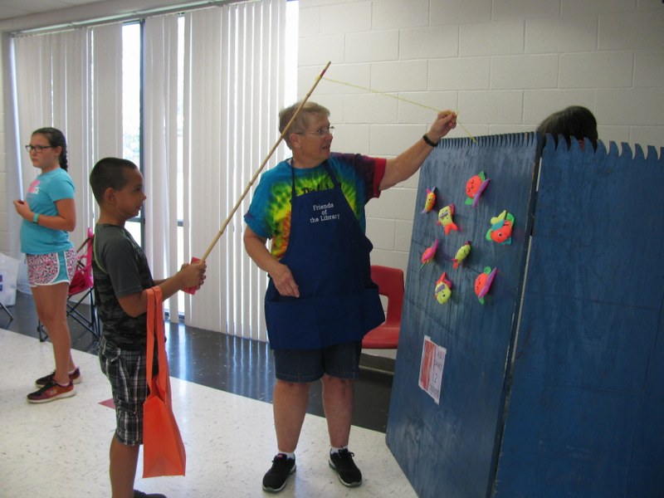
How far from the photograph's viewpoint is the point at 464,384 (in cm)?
191

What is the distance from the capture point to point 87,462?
7.94 ft

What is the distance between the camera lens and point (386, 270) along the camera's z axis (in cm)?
330

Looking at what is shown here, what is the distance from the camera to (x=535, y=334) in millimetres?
1618

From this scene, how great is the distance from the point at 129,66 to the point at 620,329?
4348mm

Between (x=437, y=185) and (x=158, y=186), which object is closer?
(x=437, y=185)

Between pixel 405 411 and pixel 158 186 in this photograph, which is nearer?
pixel 405 411

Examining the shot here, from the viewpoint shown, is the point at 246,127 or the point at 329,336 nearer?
the point at 329,336

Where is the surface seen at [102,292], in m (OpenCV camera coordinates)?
(-0.73, 0.14, 1.83)

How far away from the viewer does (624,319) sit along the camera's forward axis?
1.57 meters

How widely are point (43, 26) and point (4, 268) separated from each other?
85.9 inches

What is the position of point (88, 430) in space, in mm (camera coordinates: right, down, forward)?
(-1140, 849, 2703)

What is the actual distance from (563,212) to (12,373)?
318 centimetres

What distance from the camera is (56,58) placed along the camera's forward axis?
511cm

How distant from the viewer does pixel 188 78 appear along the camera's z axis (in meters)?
4.28

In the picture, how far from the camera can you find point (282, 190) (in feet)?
6.68

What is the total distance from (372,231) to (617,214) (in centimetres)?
219

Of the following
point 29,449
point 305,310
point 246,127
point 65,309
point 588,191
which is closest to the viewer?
point 588,191

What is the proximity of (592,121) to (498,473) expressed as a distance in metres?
1.14

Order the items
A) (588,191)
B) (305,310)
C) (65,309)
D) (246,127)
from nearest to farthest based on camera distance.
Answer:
(588,191)
(305,310)
(65,309)
(246,127)

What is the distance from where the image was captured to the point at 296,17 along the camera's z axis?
3842 mm

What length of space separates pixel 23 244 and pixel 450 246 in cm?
224

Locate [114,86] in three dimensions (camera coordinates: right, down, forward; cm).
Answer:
(-179, -134, 476)
